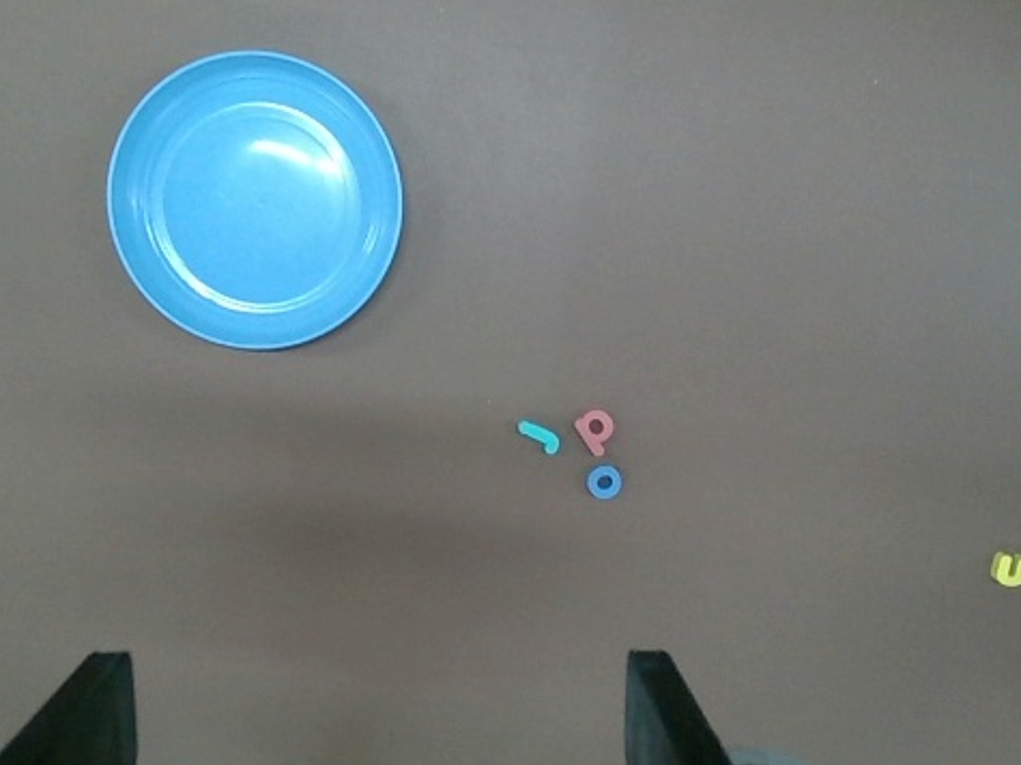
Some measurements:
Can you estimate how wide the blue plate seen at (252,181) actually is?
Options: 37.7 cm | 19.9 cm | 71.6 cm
19.9 cm
